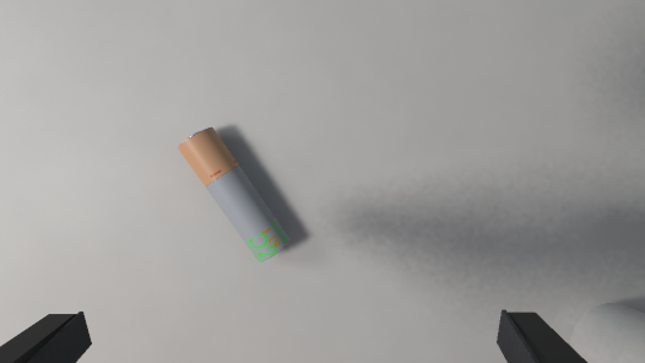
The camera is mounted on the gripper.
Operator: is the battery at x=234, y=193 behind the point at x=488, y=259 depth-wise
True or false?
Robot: false
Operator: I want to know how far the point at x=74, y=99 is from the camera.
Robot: approximately 18.1 centimeters
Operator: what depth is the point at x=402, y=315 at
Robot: approximately 20.5 centimeters
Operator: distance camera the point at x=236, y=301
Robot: approximately 19.7 centimeters
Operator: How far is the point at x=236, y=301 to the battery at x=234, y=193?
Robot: approximately 6.1 centimeters
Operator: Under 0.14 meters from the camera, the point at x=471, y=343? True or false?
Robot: false
